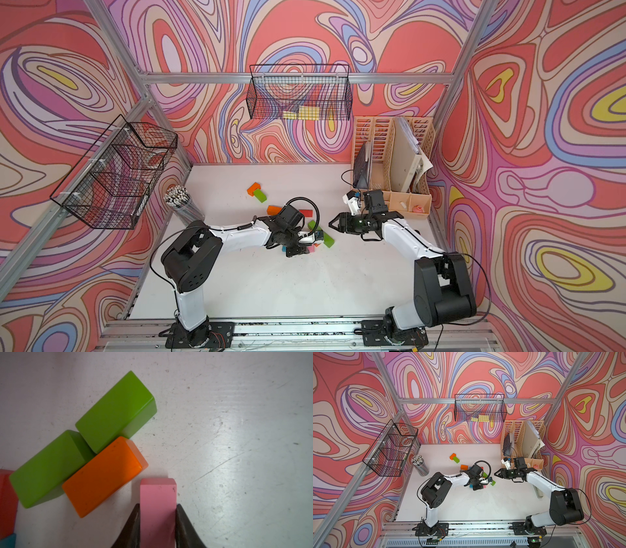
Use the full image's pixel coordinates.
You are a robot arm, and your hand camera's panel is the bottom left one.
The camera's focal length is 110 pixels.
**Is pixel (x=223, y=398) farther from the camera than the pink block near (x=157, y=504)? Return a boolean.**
True

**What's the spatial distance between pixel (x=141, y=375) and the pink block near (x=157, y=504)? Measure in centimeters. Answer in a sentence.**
Measured in 3D, the distance from pixel (x=141, y=375) to the pink block near (x=157, y=504) is 11.6 centimeters.

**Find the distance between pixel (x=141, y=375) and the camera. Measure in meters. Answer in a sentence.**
Seen from the camera, pixel (x=141, y=375) lies at a depth of 0.113 meters.

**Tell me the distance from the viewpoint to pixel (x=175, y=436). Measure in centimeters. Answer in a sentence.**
The estimated depth of pixel (x=175, y=436) from the camera is 10.7 centimeters.

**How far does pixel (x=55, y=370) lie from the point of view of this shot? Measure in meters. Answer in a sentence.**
From the lens, pixel (x=55, y=370) is about 0.122 meters away.

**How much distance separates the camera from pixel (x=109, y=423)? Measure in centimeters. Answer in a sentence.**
The depth of pixel (x=109, y=423) is 8.3 centimeters.

